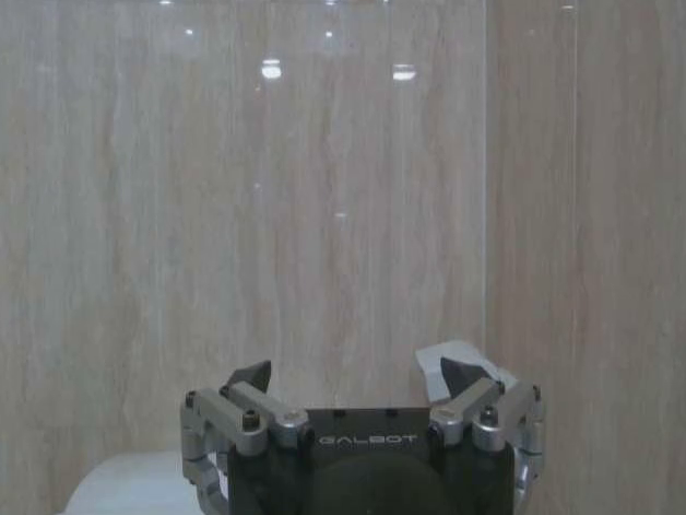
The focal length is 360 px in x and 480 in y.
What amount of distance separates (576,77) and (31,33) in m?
0.902

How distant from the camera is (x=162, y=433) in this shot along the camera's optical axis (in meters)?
0.645

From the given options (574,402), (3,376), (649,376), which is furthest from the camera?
(3,376)

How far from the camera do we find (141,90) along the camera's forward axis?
25.51 inches

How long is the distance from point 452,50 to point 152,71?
0.560 m

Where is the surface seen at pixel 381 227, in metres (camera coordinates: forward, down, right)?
(0.654, -0.042, 0.072)

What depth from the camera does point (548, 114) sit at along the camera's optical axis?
480 millimetres

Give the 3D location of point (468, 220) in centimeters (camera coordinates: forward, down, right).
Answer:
(65.8, -5.3, 23.4)

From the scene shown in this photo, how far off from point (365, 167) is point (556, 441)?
17.17 inches

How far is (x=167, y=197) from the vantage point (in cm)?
64.6

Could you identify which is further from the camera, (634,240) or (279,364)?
(279,364)

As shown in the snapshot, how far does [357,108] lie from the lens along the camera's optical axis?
65.4 cm

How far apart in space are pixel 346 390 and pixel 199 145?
0.435 m

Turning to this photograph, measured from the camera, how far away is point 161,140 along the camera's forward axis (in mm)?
647

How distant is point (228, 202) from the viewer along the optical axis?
2.126 feet

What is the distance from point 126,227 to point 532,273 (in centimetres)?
69.3

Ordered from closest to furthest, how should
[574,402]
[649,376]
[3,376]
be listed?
[649,376] → [574,402] → [3,376]

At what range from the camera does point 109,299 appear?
643 millimetres

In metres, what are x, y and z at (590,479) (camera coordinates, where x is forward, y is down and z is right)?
(0.399, 0.192, 0.286)

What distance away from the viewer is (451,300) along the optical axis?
0.658 metres

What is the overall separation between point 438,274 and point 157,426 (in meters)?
0.562

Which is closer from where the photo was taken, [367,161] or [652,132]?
[652,132]
